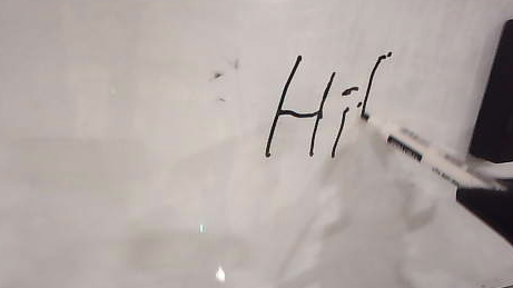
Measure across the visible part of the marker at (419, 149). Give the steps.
Actual span ≈ 10.6 cm
Edges: (362, 116), (485, 188)
Apparent span = √((485 - 362)² + (188 - 116)²) = 143 px
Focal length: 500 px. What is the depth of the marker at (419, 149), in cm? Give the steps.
Depth = focal length × actual span / apparent span = 500 × 10.6 / 143 = 37.1 cm
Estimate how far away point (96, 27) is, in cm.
27.4
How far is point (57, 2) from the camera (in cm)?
26.0
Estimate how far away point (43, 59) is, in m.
0.27
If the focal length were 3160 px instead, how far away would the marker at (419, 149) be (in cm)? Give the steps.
Depth = focal length × actual span / apparent span = 3160 × 10.6 / 143 = 234.2 cm
